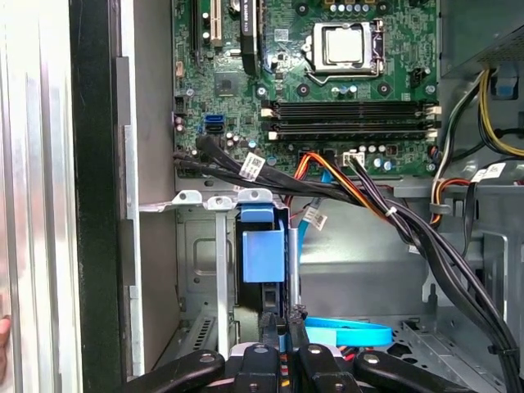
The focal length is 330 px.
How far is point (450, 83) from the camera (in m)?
0.310
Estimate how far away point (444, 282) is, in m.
0.205
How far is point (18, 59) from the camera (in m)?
0.317
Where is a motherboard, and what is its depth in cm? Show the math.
Position in the image: (284, 79)
Opposite edges: (174, 88), (435, 88)
Apparent span = 435 - 174 = 261 px
Real span ~ 24.3 cm
Depth = focal length * real span / apparent span = 330 * 24.3 / 261 = 30.7 cm
